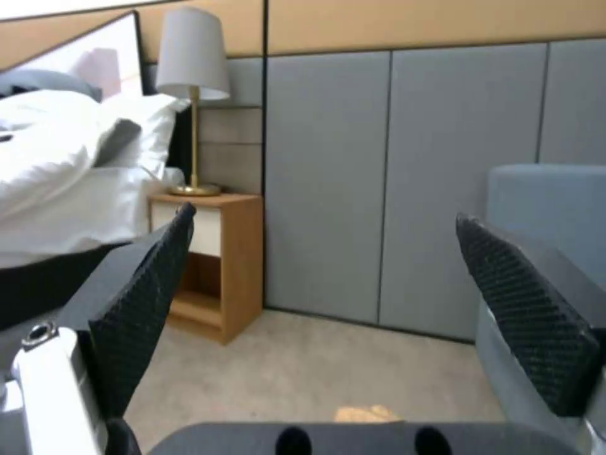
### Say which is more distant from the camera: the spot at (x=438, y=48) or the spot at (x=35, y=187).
the spot at (x=438, y=48)

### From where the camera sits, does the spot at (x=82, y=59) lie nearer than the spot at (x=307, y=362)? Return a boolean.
false

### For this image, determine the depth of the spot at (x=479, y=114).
approx. 1.162 metres

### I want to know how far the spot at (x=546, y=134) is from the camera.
approx. 1.105 metres

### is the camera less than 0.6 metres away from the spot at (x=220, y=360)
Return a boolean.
false

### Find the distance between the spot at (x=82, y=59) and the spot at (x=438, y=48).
approx. 1.692 metres

